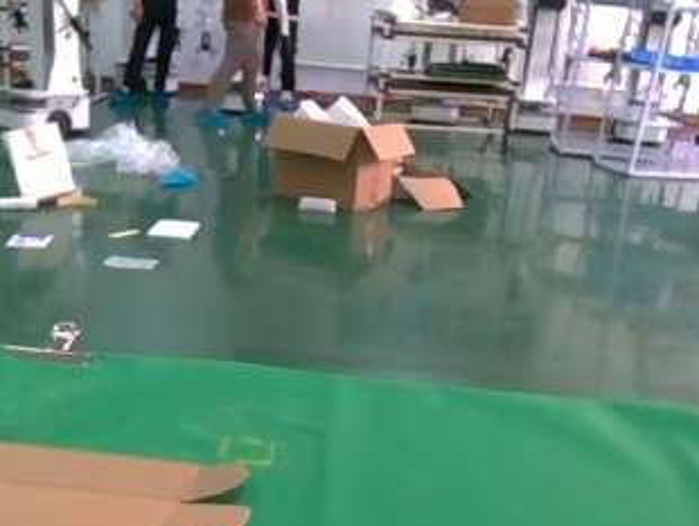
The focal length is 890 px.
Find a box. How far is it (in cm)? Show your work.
Location: (325, 159)
Endpoints: (274, 157), (393, 169)
Size in the image = sqrt((393 - 274)^2 + (169 - 157)^2) = 120 px
Physical size: about 56.1 cm
Depth = focal length * physical size / size in the image = 890 * 56.1 / 120 = 416.1 cm
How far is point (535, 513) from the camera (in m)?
0.577
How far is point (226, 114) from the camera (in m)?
5.633
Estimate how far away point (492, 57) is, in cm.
535.2
